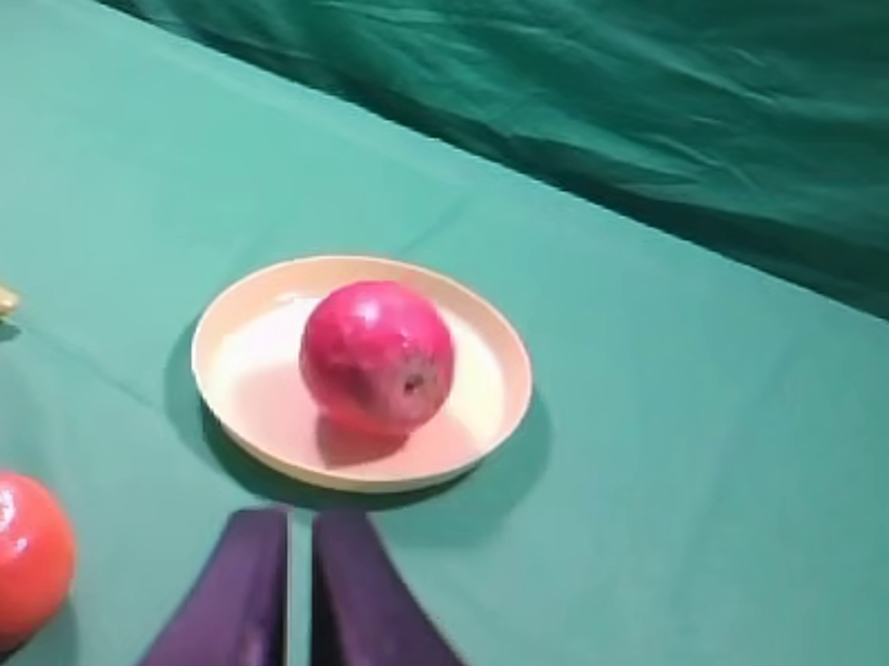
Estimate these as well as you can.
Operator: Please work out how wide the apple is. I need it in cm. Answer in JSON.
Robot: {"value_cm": 7.6}
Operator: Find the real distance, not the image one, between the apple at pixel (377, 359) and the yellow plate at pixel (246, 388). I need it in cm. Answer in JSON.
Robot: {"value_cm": 10.0}
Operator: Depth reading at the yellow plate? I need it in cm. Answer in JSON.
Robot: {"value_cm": 59.9}
